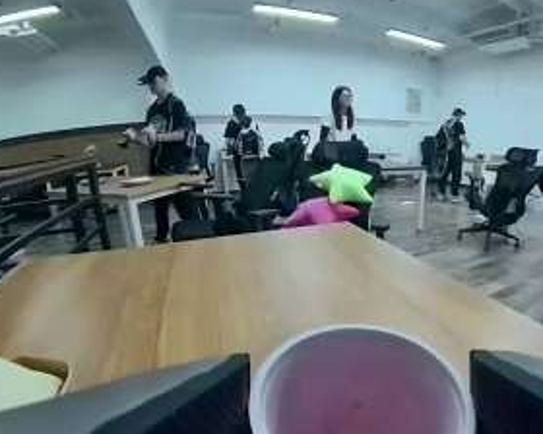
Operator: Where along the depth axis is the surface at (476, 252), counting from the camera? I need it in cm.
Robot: Looks like 229.3 cm.
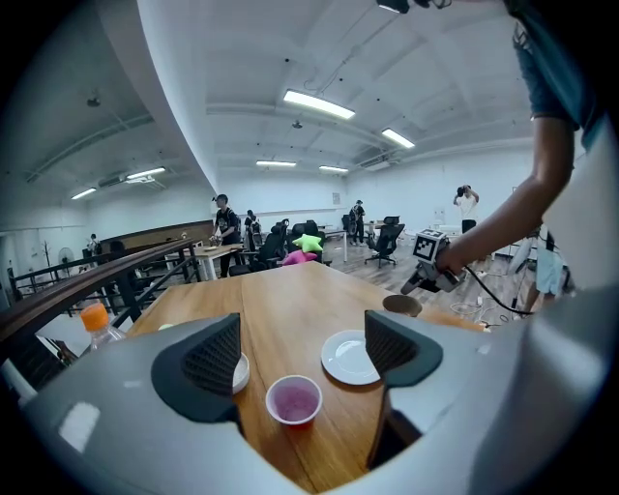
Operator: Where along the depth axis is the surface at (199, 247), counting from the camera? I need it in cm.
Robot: Looks like 238.3 cm.
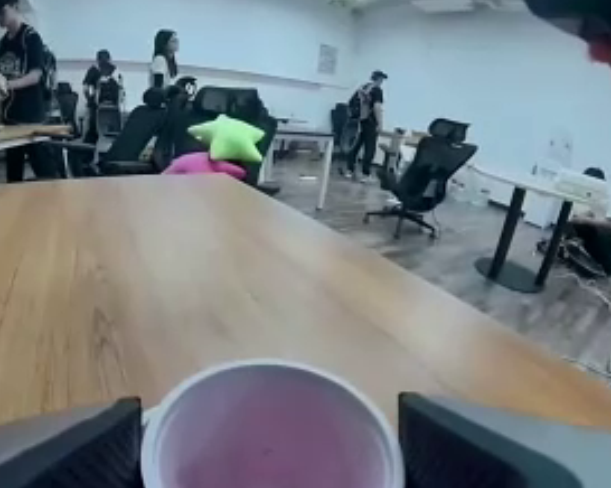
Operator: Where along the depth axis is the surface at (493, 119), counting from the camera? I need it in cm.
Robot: Looks like 443.4 cm.
